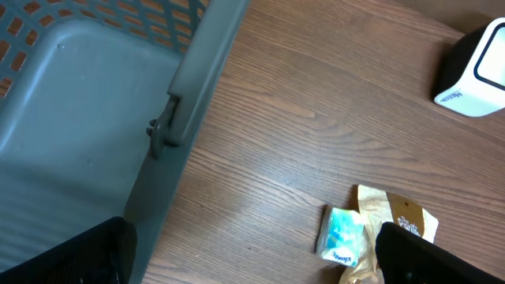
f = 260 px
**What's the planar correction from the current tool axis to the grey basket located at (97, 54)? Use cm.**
In gripper coordinates, pointing the fingers straight at the grey basket located at (97, 54) calls for a shift of 21.4 centimetres left and 2.7 centimetres up.

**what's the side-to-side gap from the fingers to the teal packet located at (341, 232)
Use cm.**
Roughly 12.1 centimetres right for the teal packet located at (341, 232).

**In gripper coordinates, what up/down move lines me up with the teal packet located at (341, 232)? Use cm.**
The up/down offset of the teal packet located at (341, 232) from the tool axis, in gripper coordinates, is 19.3 centimetres down.

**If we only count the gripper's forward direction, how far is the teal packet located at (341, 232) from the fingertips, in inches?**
The teal packet located at (341, 232): 7.5 inches.

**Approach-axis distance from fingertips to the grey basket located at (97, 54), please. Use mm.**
About 295 millimetres, forward only.

